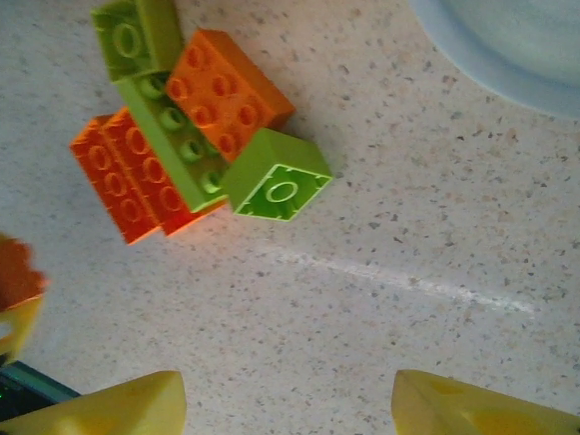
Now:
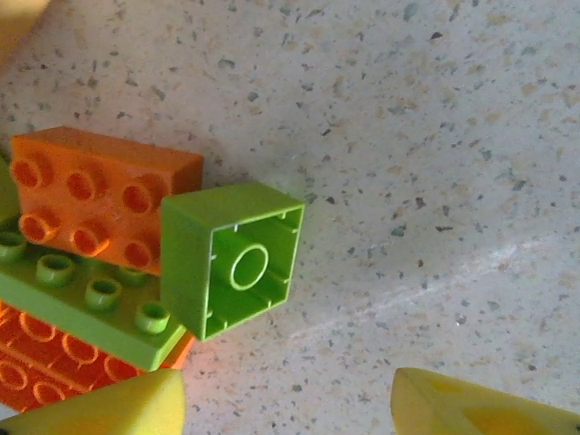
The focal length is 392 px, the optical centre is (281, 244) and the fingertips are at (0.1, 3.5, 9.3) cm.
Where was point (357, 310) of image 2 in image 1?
[323, 253]
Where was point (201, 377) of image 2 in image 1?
[207, 232]
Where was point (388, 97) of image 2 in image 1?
[415, 151]
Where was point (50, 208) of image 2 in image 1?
[192, 84]
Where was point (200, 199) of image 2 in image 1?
[280, 140]
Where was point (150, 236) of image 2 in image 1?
[239, 139]
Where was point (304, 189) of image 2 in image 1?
[339, 167]
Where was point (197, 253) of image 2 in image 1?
[260, 169]
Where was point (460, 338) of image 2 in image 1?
[367, 303]
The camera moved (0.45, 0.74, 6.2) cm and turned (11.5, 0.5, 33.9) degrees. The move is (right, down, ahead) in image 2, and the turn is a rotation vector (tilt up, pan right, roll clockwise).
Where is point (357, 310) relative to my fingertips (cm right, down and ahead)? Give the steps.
Match in image 1: (323, 253)
Lens distortion: small
Without the rotation = (323, 253) rotated by (-11.5, -0.5, -33.9) degrees = (341, 304)
Parallax in x = 341 - 357 = -16 px
Pixels from centre = 341 - 281 = 60 px
Depth = (focal length * move right - pixels from centre * move ahead) / parallax = (392 * 0.45 - 60 * 6.2) / (-16) = (176.4 - 372) / (-16) = -195.6 / (-16) = 12.2 cm
Right of the camera = (x - centre x) * depth / focal length = (357 - 281) * 12.2 / 392 = 2.4 cm
Down from the camera = (y - centre y) * depth / focal length = (310 - 244) * 12.2 / 392 = 2.1 cm
Offset = (right, down, depth) - fingertips = (2.4, 2.1, 12.2) - (0.1, 3.5, 9.3) = (2.3, -1.4, 2.9) cm
Between the fingers? no
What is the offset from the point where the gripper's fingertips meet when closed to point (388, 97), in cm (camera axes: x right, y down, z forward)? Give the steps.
Match in image 1: (415, 151)
Lens distortion: small
Without the rotation = (415, 151) rotated by (-11.5, -0.5, -33.9) degrees = (356, 172)
Parallax in y = 172 - 97 = 75 px
Pixels from centre = 172 - 244 = -72 px
Depth = (focal length * move down - pixels from centre * move ahead) / parallax = (392 * 0.74 - (-72) * 6.2) / 75 = (290.08 - (-446.4)) / 75 = 736.48 / 75 = 9.8 cm
Right of the camera = (x - centre x) * depth / focal length = (388 - 281) * 9.8 / 392 = 2.7 cm
Down from the camera = (y - centre y) * depth / focal length = (97 - 244) * 9.8 / 392 = -3.7 cm
Offset = (right, down, depth) - fingertips = (2.7, -3.7, 9.8) - (0.1, 3.5, 9.3) = (2.6, -7.2, 0.5) cm
Between the fingers? no
